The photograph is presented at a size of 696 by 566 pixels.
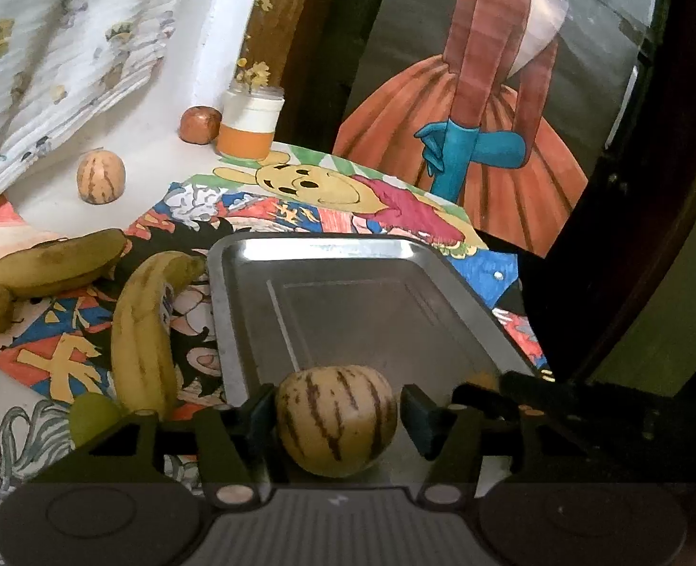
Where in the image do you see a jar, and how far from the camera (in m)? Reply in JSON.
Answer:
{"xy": [250, 123], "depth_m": 0.425}

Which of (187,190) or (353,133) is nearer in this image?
(187,190)

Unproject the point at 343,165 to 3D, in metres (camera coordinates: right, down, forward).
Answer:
(-0.006, -0.184, 0.532)

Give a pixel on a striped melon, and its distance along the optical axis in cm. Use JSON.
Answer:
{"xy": [336, 421], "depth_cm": 11.5}

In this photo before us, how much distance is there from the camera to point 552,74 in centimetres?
58.8

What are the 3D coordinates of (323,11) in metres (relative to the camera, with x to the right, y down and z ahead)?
(-0.043, -0.530, 0.538)

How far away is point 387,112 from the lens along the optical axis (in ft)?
2.279

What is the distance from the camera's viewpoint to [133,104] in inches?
13.78

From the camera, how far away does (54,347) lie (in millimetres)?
142

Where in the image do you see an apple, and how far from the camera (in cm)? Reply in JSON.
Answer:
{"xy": [200, 124], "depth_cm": 45.0}

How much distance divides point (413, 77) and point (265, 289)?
62.7cm

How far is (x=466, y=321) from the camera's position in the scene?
271 millimetres

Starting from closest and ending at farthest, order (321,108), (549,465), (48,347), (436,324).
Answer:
1. (549,465)
2. (48,347)
3. (436,324)
4. (321,108)

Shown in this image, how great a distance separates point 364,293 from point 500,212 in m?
0.648

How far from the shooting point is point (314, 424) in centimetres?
11.5

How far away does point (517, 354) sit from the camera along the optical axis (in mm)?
233

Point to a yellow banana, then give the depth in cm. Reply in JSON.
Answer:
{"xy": [145, 338], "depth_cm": 13.9}

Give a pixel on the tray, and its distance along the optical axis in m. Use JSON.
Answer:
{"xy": [460, 285], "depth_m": 0.289}

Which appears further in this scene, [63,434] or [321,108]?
[321,108]

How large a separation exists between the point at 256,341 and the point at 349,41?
68.3 centimetres

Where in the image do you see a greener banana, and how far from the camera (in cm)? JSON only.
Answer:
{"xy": [57, 261], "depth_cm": 16.1}

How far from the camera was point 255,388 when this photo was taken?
16.8 centimetres

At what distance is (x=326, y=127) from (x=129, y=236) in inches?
22.90
